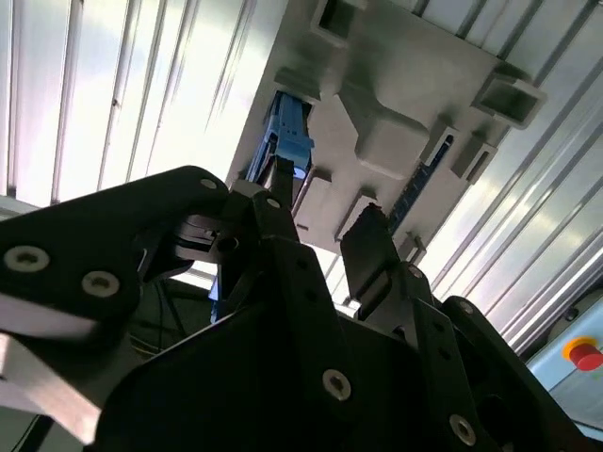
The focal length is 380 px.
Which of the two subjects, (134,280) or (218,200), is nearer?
(134,280)

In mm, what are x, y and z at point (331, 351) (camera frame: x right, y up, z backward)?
(6, -24, -69)

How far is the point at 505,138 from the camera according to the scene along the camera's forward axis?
13.19 inches

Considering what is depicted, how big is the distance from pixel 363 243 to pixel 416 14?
8.98 inches

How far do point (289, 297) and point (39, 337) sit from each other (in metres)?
0.044

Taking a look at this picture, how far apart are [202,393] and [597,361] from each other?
486 millimetres

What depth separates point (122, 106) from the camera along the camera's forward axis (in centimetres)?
31.8

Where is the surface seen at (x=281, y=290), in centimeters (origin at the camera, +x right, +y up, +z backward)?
(-0.4, -1.4, -8.0)

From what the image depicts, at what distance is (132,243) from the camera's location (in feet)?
0.249

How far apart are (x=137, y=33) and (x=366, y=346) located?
307 millimetres

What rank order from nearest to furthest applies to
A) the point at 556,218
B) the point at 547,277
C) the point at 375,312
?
the point at 375,312 < the point at 556,218 < the point at 547,277

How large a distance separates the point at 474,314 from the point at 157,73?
298 millimetres

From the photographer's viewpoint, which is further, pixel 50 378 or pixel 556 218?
pixel 556 218

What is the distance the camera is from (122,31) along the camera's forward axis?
0.289m

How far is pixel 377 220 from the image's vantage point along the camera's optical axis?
143 millimetres

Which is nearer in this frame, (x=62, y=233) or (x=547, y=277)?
(x=62, y=233)

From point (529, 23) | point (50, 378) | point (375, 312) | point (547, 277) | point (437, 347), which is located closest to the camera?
point (50, 378)

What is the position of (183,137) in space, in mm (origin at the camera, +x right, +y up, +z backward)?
(-104, 78, -332)

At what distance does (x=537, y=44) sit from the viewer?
29.6cm

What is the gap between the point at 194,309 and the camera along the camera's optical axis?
1448 millimetres

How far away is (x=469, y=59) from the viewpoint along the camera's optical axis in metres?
0.295

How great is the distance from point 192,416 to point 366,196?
0.299 metres

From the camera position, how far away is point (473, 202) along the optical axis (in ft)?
1.203
